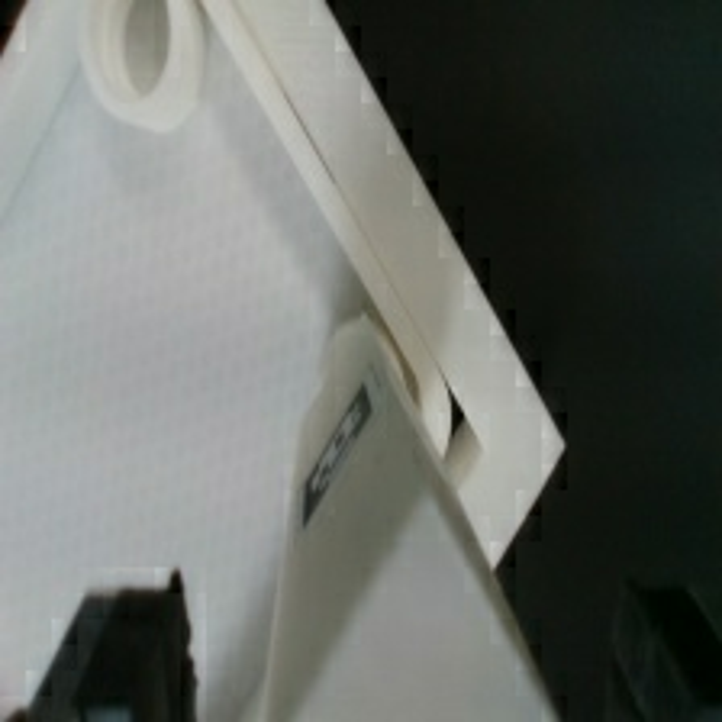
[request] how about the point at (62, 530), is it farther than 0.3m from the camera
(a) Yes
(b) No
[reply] b
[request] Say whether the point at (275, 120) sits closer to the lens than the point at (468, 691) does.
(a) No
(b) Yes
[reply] a
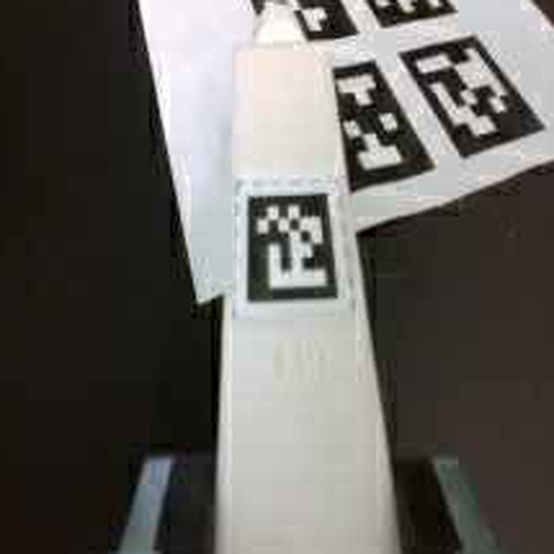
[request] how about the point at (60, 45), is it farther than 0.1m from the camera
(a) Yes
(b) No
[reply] a
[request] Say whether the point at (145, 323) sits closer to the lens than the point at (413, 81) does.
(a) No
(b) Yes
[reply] b
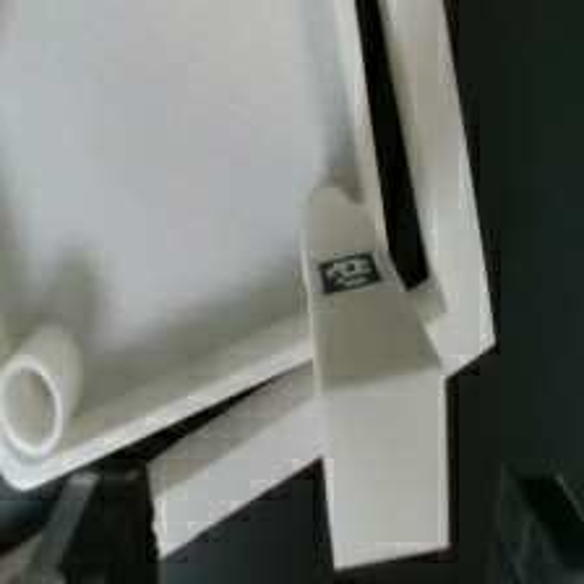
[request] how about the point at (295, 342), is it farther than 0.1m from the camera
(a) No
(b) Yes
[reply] b
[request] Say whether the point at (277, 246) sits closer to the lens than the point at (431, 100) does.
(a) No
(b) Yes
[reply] a
